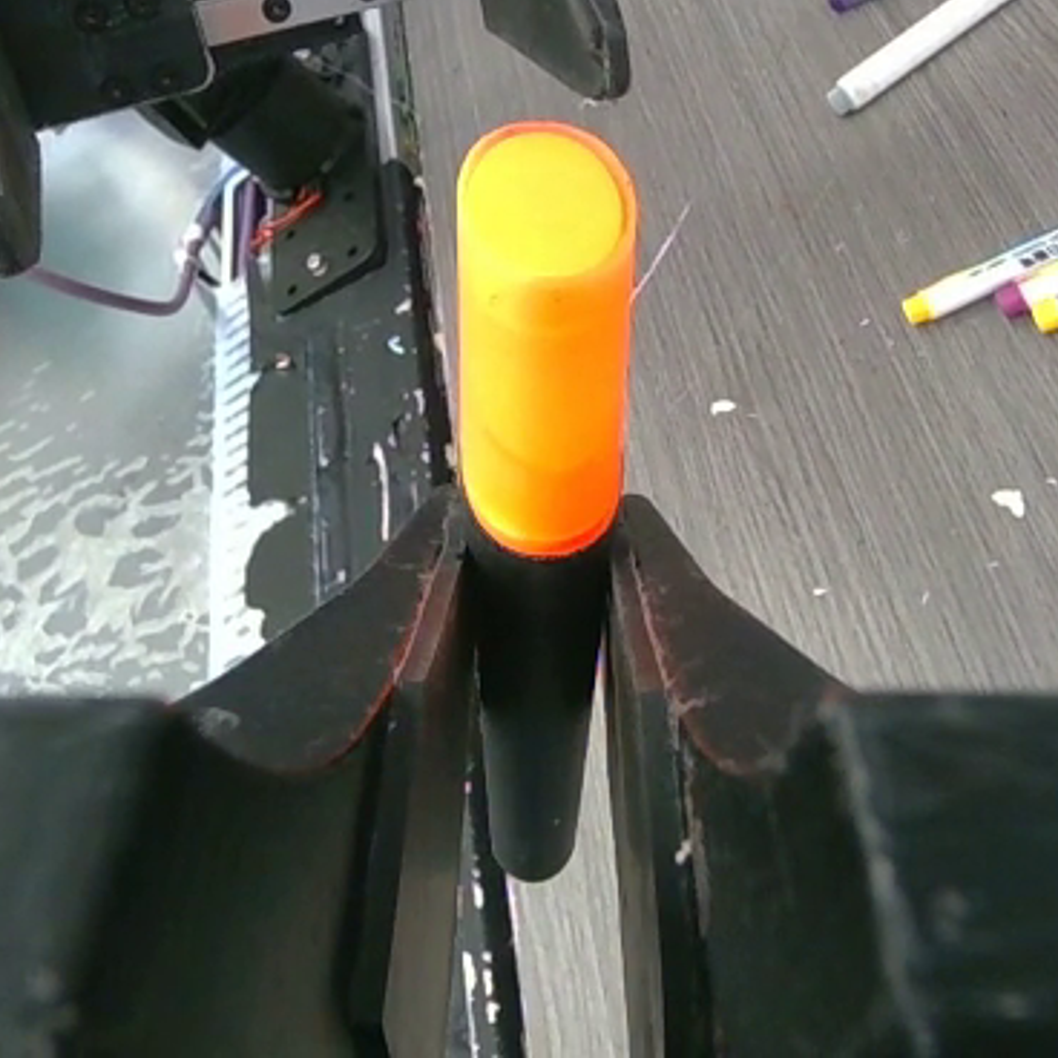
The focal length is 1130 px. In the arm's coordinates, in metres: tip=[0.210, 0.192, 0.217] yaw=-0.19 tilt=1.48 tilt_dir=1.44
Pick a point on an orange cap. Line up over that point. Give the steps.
Orange cap: at (544, 194)
Where the gripper would land: (946, 822)
Offset right in the picture ≈ 0.034 m (measured in the arm's xy plane; from this camera angle, the point appears left of the landing spot)
Offset up in the picture ≈ -0.002 m
Picture right, in the arm's axes = (cos(yaw), sin(yaw)) = (cos(-0.19), sin(-0.19)) = (0.982, -0.189)
Picture up, in the arm's axes = (-sin(yaw), cos(yaw)) = (0.189, 0.982)
Move = offset right · picture right + offset up · picture up = 0.034 · (0.982, -0.189) + (-0.002) · (0.189, 0.982) = (0.033, -0.008) m
Goal = tip + move = (0.210, 0.192) + (0.033, -0.008) = (0.243, 0.184) m
Distance to move = √(0.033² + (-0.008)²) = 0.034 m
Already lined up (within 0.02 m)? 0.034 ≥ 0.02, so no
